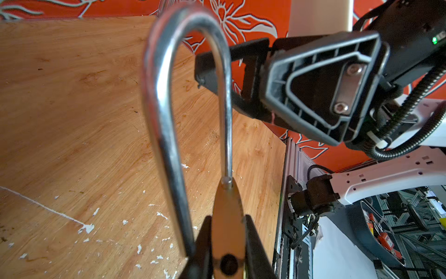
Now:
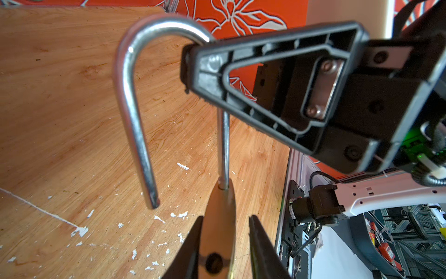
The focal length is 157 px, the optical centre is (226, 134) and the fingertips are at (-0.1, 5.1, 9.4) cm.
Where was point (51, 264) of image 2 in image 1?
[60, 259]
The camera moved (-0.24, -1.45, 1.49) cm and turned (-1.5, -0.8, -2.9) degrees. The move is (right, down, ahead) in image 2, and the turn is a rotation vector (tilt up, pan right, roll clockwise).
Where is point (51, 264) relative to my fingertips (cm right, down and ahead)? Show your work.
In image 1: (60, 259)
Lens distortion: small
With the camera's turn undone = (60, 259) rotated by (1.5, 0.8, 2.9) degrees = (62, 243)
Shift in y = 243 − 264 = -21 px
Pixels from centre = 243 − 134 = 109 px
Depth = (focal length × move down − pixels from centre × move ahead) ÷ shift = (157 × (-1.45) − 109 × 1.49) ÷ (-21) = (-227.65 − 162.41) ÷ (-21) = -390.06 ÷ (-21) = 18.6 cm
Right of the camera ≈ -20.8 cm
Down from the camera ≈ 14.4 cm
From the fingertips = (right, down, depth) − fingertips = (-20.8, 14.4, 18.6) − (-0.1, 5.1, 9.4) = (-20.7, 9.3, 9.2) cm
Would closing now pinch that exact spot? no
